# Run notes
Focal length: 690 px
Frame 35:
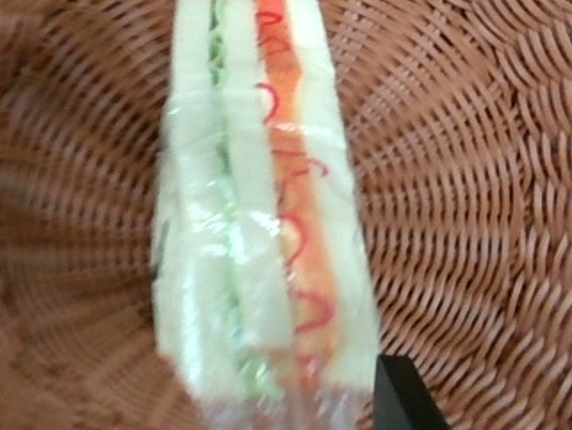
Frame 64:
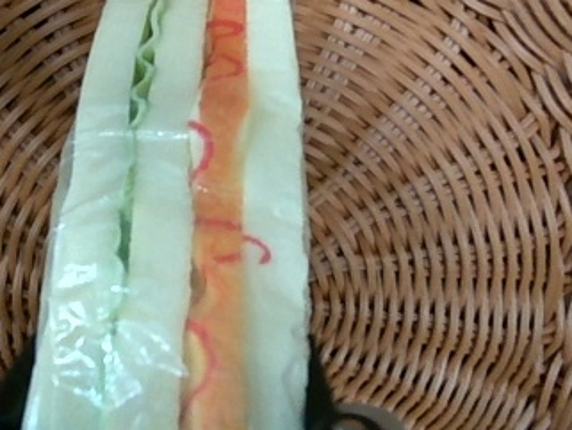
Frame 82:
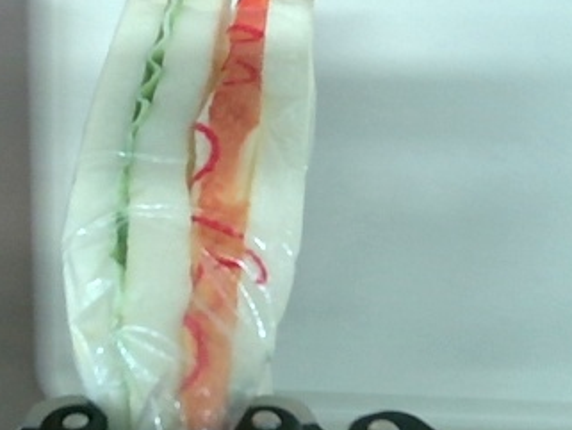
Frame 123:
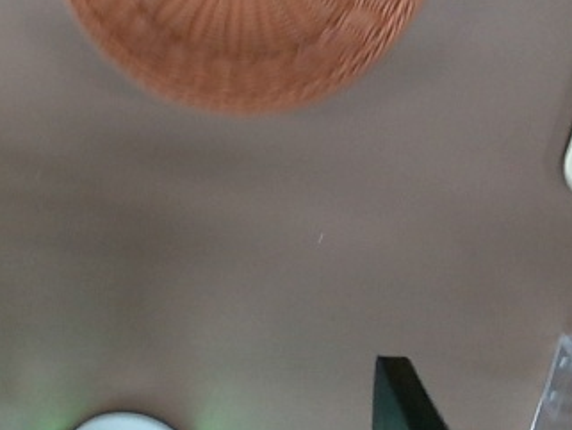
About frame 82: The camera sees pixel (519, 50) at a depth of 0.278 m.
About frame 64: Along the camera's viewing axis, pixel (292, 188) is 0.138 m out.
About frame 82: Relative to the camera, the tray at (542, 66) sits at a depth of 0.282 m.
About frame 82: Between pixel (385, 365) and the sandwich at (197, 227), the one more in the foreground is the sandwich at (197, 227).
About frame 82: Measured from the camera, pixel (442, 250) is 0.306 m away.
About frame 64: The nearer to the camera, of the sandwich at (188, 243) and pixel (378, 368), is the sandwich at (188, 243).
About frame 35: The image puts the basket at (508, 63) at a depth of 0.265 m.
